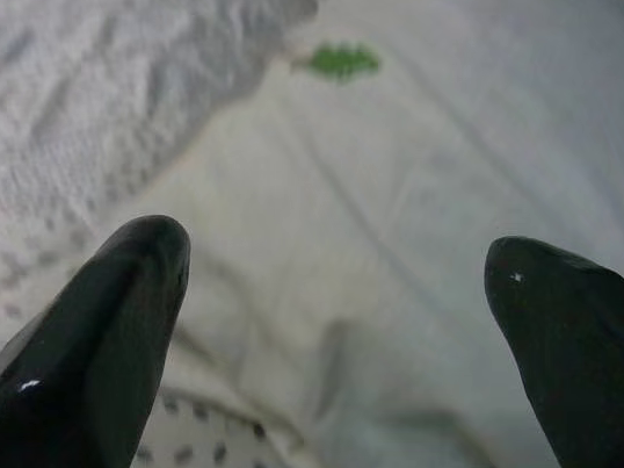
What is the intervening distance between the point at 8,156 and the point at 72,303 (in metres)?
0.309

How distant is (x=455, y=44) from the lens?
245mm

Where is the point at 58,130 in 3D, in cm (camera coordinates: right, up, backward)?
(-19.0, 7.7, -34.7)

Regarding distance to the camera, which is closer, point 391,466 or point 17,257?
point 391,466

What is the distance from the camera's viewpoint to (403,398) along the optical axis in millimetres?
178

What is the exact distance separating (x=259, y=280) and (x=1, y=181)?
21.1cm

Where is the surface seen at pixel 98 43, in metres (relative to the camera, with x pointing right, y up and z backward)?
(-0.208, 0.185, -0.449)

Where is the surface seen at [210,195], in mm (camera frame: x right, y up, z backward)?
(-45, 17, -210)

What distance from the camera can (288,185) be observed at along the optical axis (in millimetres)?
198

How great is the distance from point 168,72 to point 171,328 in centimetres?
40.5

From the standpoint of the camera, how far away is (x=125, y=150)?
352 mm

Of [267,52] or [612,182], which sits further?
[267,52]

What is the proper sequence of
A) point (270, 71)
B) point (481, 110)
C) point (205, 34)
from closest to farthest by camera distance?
1. point (481, 110)
2. point (270, 71)
3. point (205, 34)

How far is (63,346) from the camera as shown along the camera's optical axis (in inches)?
2.37

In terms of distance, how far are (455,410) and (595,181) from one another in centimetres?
10.9

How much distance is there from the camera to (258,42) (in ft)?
1.794

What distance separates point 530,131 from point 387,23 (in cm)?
11.1

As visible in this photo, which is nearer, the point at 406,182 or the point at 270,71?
the point at 406,182

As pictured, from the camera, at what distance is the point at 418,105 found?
213 mm

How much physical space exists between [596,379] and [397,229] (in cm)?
11.4

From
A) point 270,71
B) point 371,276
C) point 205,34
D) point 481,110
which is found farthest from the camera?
point 205,34

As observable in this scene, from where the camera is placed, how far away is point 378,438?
0.185m

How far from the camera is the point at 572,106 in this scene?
21.9 centimetres
